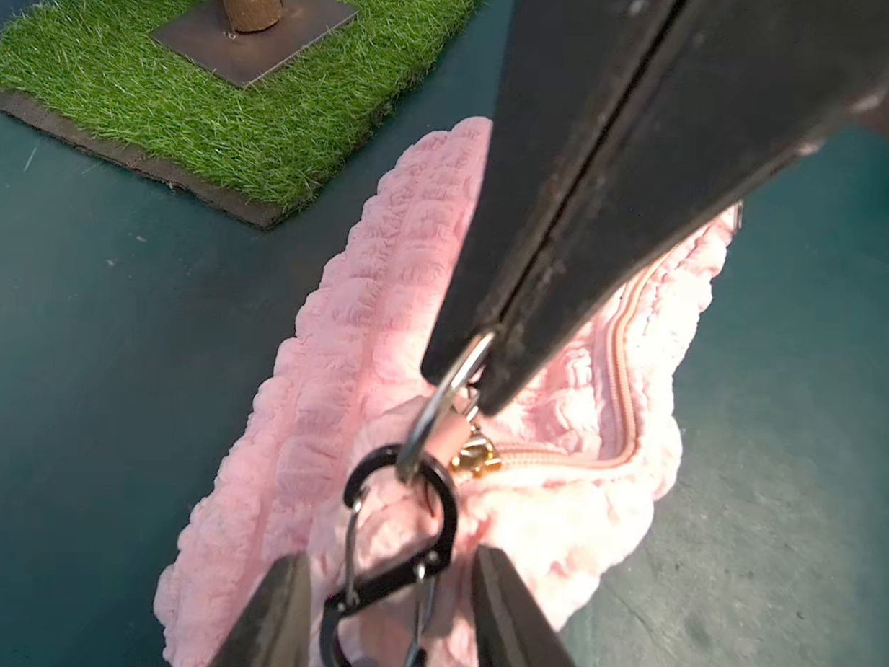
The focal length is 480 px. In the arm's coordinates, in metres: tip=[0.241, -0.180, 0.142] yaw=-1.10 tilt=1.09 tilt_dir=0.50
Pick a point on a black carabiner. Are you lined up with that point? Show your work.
Black carabiner: at (432, 557)
Going straight down, the gripper lands at: (393, 547)
Error right in the picture ≈ 0.007 m
Error up in the picture ≈ -0.004 m
Picture right, in the arm's axes = (cos(yaw), sin(yaw)) = (cos(-1.10), sin(-1.10)) = (0.454, -0.891)
Picture up, in the arm's axes = (-sin(yaw), cos(yaw)) = (0.891, 0.454)
Move = error right × picture right + error up × picture up = 0.007 × (0.454, -0.891) + (-0.004) × (0.891, 0.454) = (0.000, -0.008) m
New position = tip + move = (0.241, -0.180) + (0.000, -0.008) = (0.241, -0.188) m
Length of the move = √(0.000² + (-0.008)²) = 0.008 m
Lined up (within 0.02 m)? 0.008 < 0.02, so yes
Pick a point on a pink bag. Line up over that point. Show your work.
Pink bag: at (585, 434)
Going straight down, the gripper lands at: (393, 547)
Error right in the picture ≈ 0.048 m
Error up in the picture ≈ 0.025 m
Picture right, in the arm's axes = (cos(yaw), sin(yaw)) = (cos(-1.10), sin(-1.10)) = (0.454, -0.891)
Picture up, in the arm's axes = (-sin(yaw), cos(yaw)) = (0.891, 0.454)
Move = error right × picture right + error up × picture up = 0.048 × (0.454, -0.891) + 0.025 × (0.891, 0.454) = (0.044, -0.031) m
New position = tip + move = (0.241, -0.180) + (0.044, -0.031) = (0.285, -0.211) m
Length of the move = √(0.044² + (-0.031)²) = 0.054 m
Lined up before the move (within 0.02 m)? 0.054 ≥ 0.02, so no
